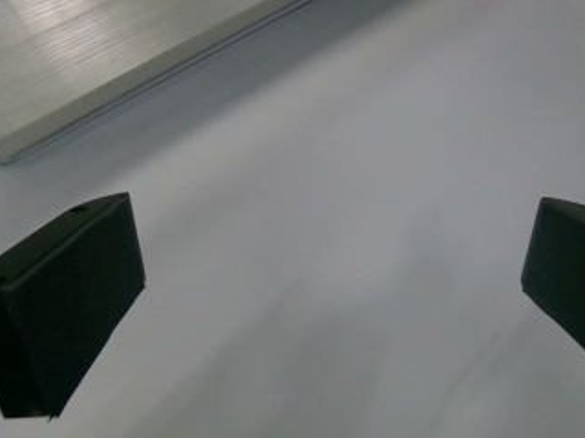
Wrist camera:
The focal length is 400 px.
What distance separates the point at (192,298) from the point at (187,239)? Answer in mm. 25 millimetres
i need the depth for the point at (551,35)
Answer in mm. 213 millimetres
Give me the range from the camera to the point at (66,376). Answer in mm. 69 millimetres
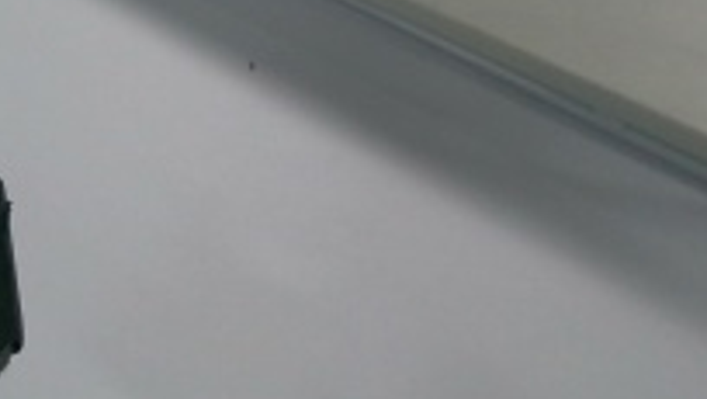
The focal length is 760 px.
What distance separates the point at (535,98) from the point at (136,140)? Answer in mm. 120 millimetres
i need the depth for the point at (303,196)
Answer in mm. 210 millimetres
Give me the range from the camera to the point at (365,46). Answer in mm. 242 millimetres
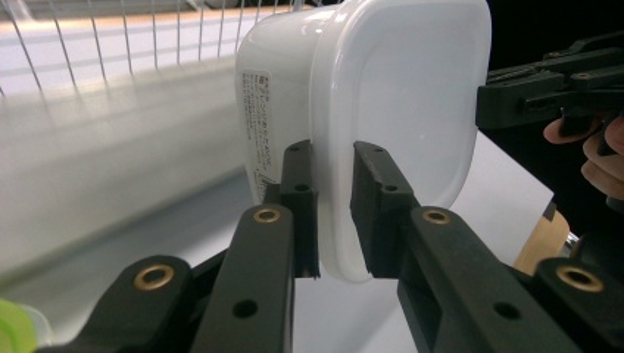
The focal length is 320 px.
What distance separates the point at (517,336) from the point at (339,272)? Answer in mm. 94 millimetres
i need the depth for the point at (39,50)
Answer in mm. 316 millimetres
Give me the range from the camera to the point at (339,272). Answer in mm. 135 millimetres
